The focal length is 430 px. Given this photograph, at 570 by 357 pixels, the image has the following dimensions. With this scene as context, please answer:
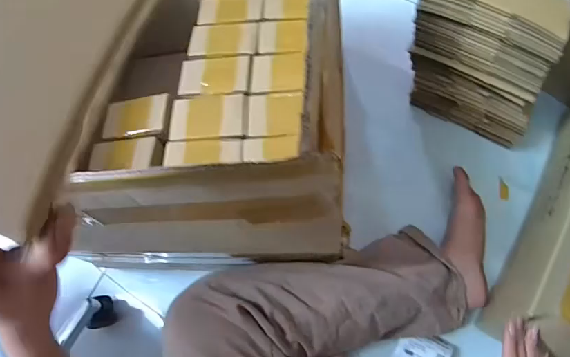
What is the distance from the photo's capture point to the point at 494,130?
664 millimetres

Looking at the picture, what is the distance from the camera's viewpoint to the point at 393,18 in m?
0.804

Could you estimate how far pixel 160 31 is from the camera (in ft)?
2.705

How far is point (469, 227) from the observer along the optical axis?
23.52 inches

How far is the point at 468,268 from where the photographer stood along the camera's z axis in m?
0.566

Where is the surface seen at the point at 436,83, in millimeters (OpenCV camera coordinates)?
(247, -158, 654)

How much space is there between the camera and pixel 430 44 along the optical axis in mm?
587

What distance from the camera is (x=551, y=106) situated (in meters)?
0.711

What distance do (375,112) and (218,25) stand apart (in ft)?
1.057

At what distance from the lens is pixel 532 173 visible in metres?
0.666

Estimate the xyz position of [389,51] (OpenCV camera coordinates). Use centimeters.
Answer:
(20.3, -24.9, 78.6)

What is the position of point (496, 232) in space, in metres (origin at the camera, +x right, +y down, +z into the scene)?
(0.360, 0.084, 0.652)

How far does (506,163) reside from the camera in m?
0.679
